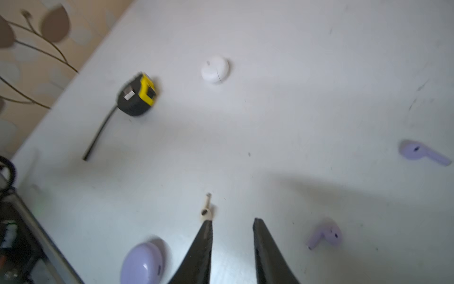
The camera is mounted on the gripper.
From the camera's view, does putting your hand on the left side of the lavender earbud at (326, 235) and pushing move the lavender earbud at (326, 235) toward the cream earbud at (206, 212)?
no
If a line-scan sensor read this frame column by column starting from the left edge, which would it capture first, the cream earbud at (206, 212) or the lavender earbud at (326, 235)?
the cream earbud
